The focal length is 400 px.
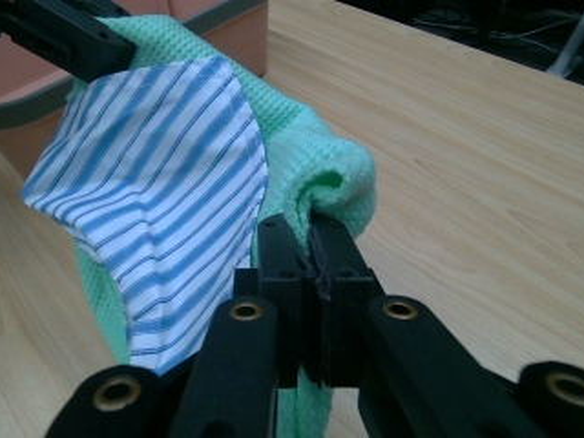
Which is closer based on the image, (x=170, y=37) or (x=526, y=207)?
(x=170, y=37)

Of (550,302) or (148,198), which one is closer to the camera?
(148,198)

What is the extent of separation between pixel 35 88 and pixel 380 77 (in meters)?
0.346

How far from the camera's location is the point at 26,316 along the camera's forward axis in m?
0.234

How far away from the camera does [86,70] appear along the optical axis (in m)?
0.138

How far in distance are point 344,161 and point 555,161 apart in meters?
0.297

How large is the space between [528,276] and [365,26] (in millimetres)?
329

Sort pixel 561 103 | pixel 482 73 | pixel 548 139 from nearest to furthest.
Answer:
pixel 548 139, pixel 561 103, pixel 482 73

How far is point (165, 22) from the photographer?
0.456 ft

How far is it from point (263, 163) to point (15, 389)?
7.93 inches

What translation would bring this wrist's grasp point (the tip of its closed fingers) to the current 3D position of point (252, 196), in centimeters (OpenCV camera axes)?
(-1.3, -1.3, 0.8)

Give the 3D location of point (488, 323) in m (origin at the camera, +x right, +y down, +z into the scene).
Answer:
(0.112, 0.061, 0.236)

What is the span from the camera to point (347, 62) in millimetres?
408

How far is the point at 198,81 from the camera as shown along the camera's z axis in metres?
0.130

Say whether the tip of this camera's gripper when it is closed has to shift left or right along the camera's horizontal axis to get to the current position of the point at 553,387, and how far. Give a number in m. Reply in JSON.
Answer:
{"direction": "right", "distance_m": 0.034}

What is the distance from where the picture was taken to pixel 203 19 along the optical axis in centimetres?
29.1

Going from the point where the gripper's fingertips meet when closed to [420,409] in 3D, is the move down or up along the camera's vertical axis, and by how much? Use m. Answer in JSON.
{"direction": "down", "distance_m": 0.018}

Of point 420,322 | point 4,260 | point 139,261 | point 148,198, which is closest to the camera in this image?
point 420,322

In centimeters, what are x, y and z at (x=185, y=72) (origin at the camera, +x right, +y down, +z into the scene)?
(-3.6, -4.9, 13.0)

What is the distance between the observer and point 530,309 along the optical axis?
24.2 cm

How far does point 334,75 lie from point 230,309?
14.41 inches

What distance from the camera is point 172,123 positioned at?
13.2 centimetres

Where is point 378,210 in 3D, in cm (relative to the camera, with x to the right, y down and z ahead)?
(6.1, -0.6, 28.8)

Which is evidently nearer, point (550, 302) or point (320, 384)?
point (320, 384)

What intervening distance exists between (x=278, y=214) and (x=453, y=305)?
0.181 m

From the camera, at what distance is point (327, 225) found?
0.096 metres

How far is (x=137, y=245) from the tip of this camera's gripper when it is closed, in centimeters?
5.0
